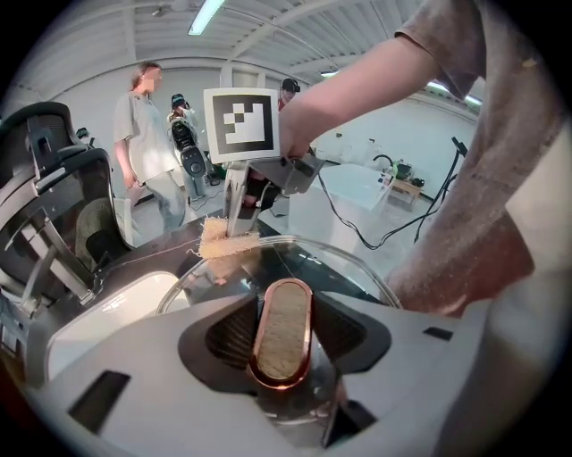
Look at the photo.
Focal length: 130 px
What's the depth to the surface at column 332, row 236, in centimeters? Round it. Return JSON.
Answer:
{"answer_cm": 107}
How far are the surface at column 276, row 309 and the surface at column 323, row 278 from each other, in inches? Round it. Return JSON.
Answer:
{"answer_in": 4}
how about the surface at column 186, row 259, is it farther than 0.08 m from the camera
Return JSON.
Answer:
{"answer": true}
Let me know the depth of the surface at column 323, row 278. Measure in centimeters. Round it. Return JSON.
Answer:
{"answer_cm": 18}
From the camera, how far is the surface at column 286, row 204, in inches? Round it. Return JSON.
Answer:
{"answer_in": 75}
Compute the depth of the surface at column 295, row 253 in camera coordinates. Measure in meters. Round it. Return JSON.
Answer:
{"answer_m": 0.21}
